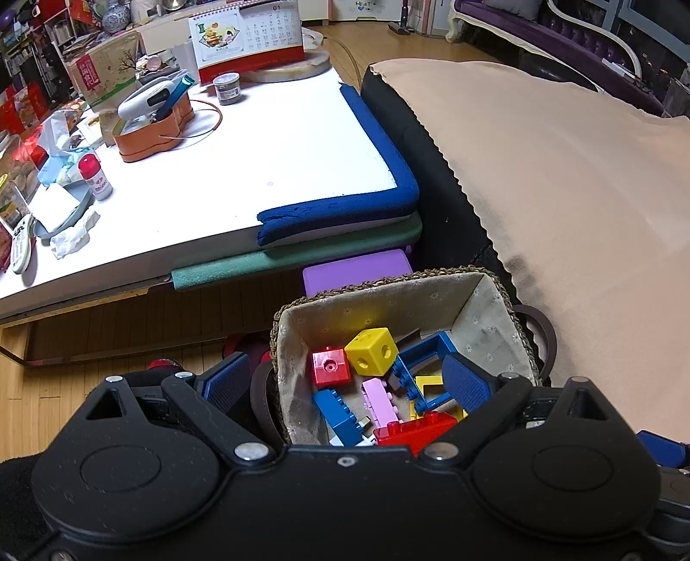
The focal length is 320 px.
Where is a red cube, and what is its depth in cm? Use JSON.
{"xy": [329, 365], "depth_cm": 31.7}
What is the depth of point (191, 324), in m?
0.648
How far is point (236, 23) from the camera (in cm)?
48.9
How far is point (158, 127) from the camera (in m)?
0.437
